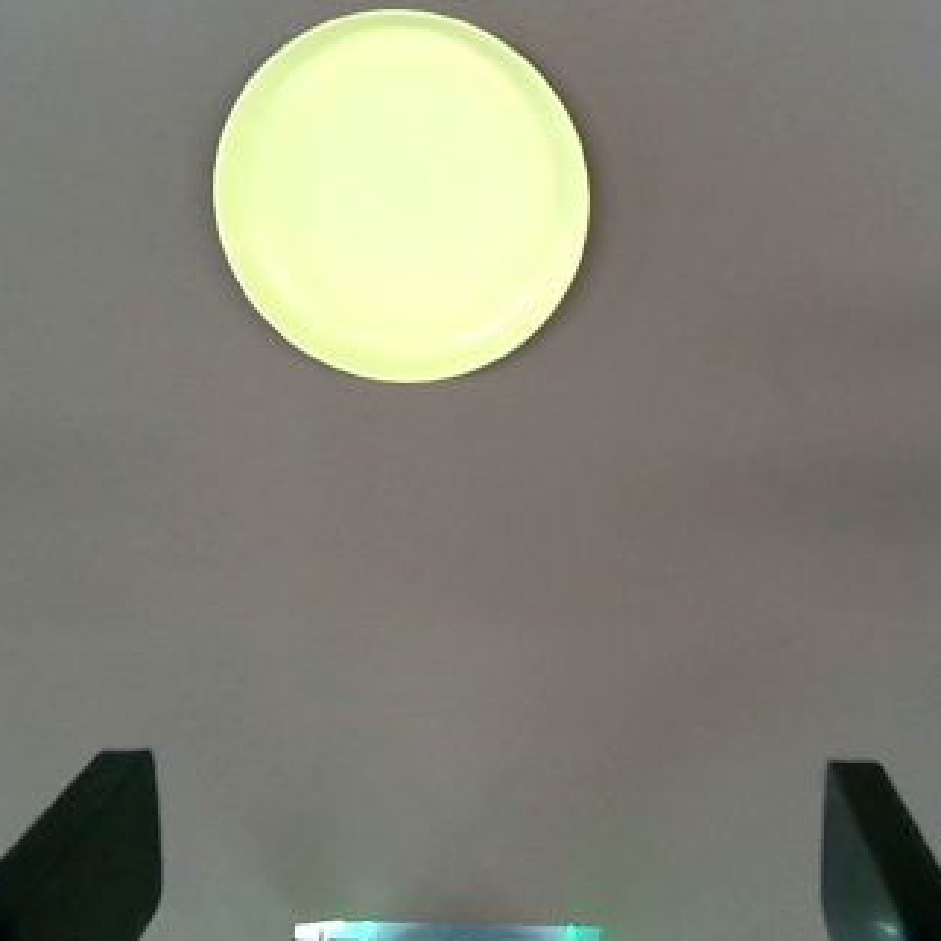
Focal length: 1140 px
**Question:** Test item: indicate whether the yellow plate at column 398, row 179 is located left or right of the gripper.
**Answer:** Left

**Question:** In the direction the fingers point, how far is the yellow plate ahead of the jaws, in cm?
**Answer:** About 42.3 cm

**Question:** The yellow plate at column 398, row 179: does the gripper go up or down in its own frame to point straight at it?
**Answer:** Up

